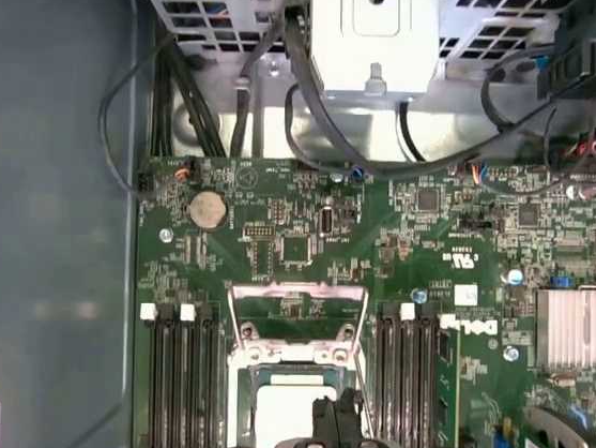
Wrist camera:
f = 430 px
the motherboard at pixel (320, 225) further than 50 centimeters from cam
(Y/N)
N
Estimate the camera's range to point (473, 30).
21.8 centimeters
What's the depth to point (565, 102)?
23.3 centimeters
I'd like the distance from the camera to point (14, 351).
13.8 centimeters
I'm trying to figure out if point (88, 205) or point (211, 212) is closer to the camera. Which?
Point (88, 205)
